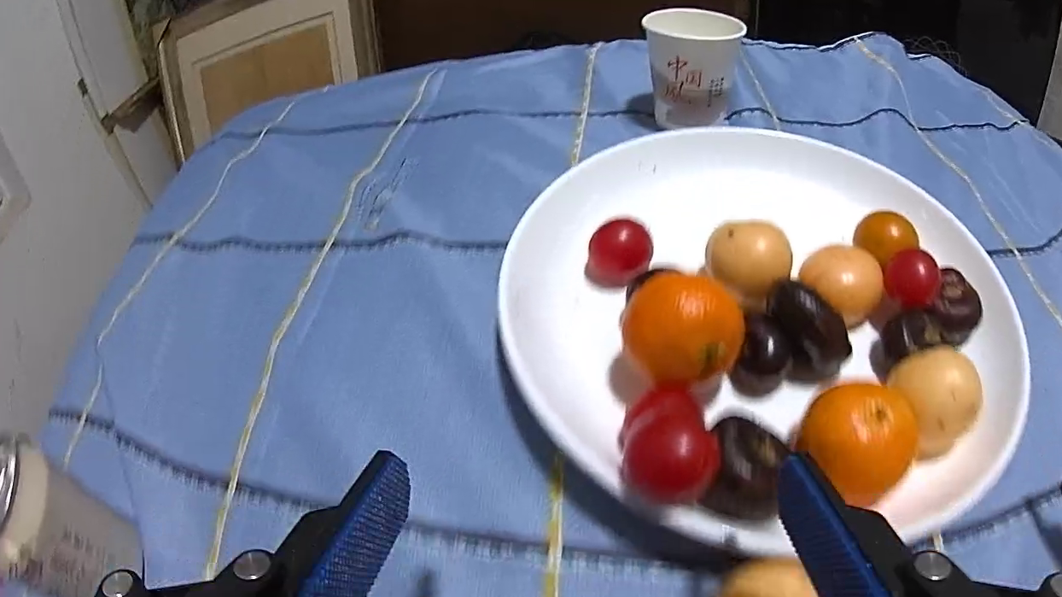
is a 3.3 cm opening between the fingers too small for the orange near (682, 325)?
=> Yes
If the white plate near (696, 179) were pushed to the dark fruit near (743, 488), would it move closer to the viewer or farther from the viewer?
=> closer
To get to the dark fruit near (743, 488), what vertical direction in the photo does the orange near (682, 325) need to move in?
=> down
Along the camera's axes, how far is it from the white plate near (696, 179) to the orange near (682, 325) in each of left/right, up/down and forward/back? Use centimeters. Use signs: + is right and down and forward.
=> [-3.2, 8.7, -12.5]
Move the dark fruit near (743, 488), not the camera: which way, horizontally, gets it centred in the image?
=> left
